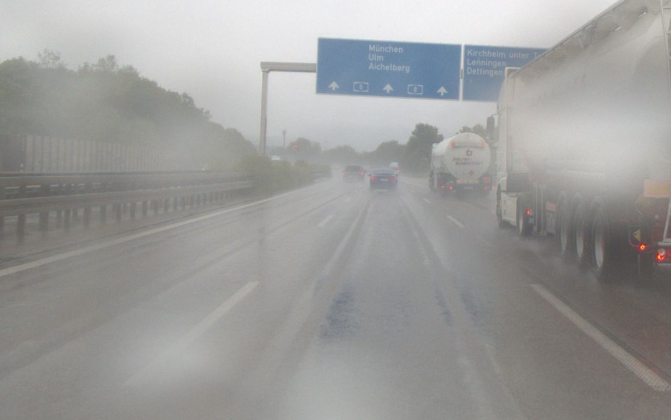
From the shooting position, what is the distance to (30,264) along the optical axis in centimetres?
1491

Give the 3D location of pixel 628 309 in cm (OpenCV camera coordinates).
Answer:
(303, 99, 965)

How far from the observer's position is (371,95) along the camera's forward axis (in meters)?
65.5

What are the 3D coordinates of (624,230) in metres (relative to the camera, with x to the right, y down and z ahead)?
(3.08, 0.21, 9.93)

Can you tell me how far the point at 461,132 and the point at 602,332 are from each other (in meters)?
38.7

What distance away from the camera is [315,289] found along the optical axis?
66.1m

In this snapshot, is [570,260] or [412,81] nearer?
[570,260]

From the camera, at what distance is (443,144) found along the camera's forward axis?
48066 mm

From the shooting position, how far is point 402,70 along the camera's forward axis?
2572 inches

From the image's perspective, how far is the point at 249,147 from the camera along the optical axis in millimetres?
65676

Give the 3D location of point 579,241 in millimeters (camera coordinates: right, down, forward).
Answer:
(2613, 320, 10000)

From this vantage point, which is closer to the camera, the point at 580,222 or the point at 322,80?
the point at 580,222

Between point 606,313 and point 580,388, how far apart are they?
0.80 m

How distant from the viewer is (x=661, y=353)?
9598mm

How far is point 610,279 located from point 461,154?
126 feet

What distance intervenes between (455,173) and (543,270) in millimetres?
38327

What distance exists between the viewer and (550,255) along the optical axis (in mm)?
10030

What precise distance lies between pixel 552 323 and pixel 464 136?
3864cm

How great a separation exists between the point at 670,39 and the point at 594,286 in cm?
262

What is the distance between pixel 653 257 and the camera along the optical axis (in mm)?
9815

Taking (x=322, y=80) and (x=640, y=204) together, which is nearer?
(x=640, y=204)
